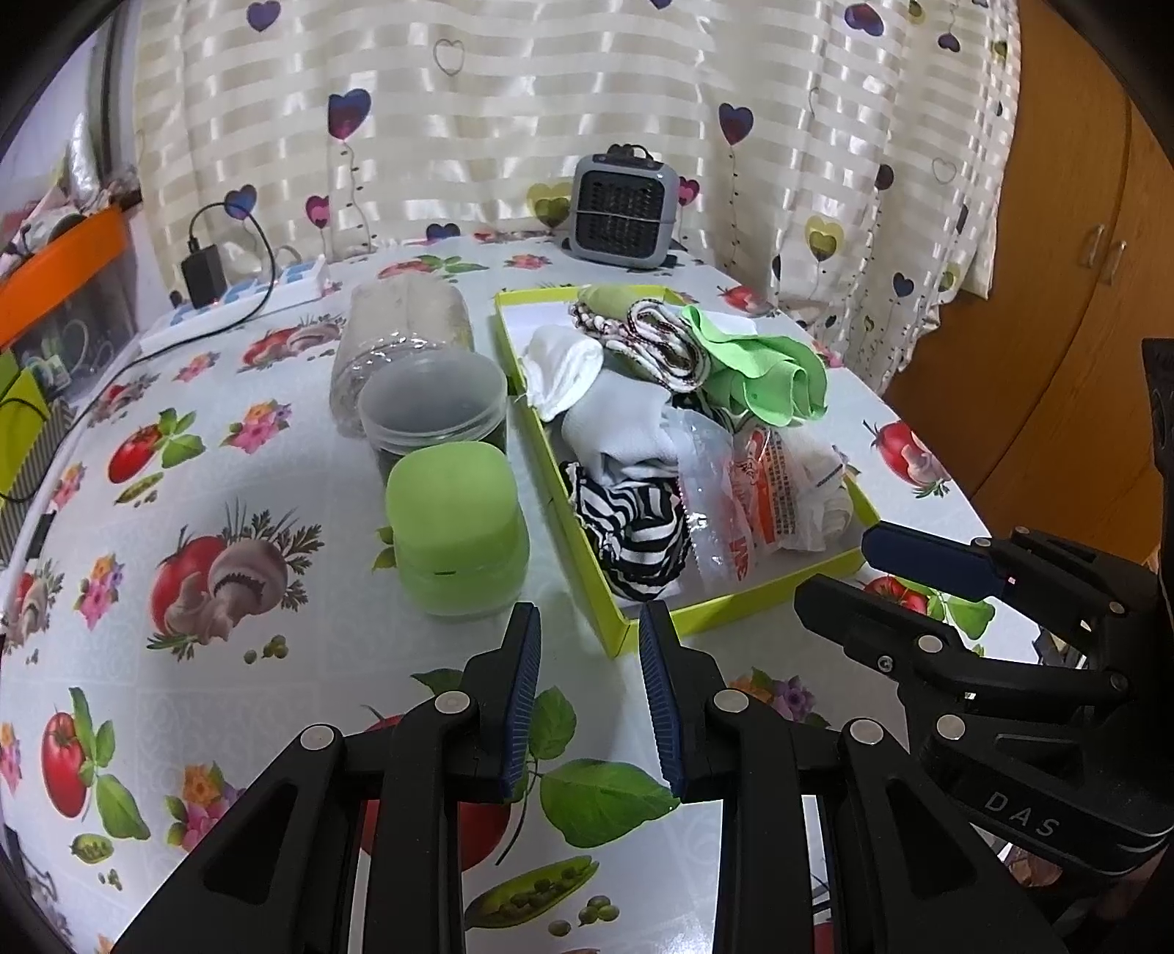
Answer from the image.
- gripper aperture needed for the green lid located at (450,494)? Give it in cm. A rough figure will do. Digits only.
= 5
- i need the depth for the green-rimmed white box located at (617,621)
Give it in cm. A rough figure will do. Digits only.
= 16
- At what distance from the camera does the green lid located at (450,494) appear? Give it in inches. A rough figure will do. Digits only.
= 6
